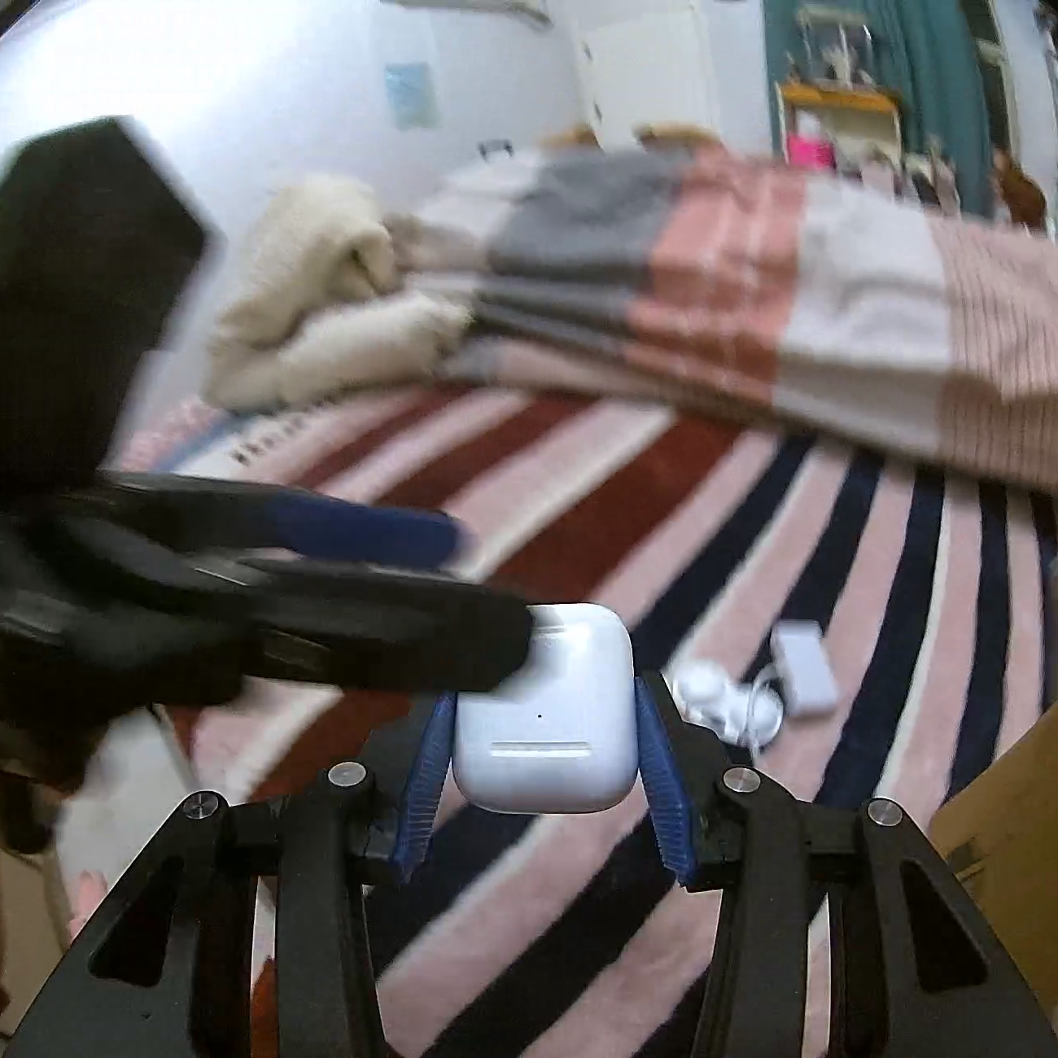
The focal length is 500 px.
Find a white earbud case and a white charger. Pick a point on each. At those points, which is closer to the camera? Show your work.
White earbud case: at (544, 725), depth ≈ 10.1 cm
White charger: at (805, 668), depth ≈ 23.6 cm
Depths: 10.1 < 23.6
Answer: white earbud case
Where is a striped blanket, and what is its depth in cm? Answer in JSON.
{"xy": [701, 505], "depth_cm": 36.3}
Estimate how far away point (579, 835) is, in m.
0.203
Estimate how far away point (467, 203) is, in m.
0.547
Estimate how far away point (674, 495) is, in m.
0.376
